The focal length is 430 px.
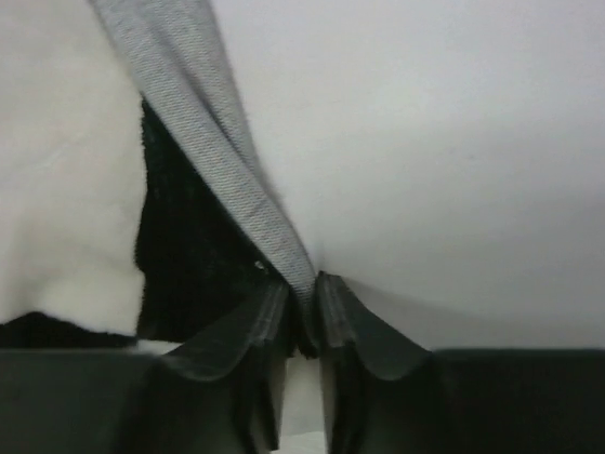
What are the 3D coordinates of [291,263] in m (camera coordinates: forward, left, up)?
(0.138, 0.003, -0.012)

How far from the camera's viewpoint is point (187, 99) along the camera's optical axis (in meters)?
0.142

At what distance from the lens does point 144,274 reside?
0.150 meters

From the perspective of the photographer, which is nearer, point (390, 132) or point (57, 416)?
point (57, 416)

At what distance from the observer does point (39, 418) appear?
0.099 feet

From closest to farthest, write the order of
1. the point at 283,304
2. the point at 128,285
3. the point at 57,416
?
the point at 57,416 → the point at 283,304 → the point at 128,285

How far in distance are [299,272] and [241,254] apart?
20 millimetres

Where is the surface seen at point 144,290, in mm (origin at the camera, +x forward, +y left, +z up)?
(151, 56, -22)

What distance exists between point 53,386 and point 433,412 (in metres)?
0.031

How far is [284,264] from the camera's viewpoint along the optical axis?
0.137m

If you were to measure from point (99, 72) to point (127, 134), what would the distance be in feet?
0.084

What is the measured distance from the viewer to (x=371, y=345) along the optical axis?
0.270 feet

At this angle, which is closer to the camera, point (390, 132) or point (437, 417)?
point (437, 417)

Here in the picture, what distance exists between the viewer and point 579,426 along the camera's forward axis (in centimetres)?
3.0

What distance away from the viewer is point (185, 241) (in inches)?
5.73

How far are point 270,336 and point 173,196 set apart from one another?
0.250 feet

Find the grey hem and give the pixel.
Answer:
(194, 107)

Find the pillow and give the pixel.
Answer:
(447, 128)

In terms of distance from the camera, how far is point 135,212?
0.149m
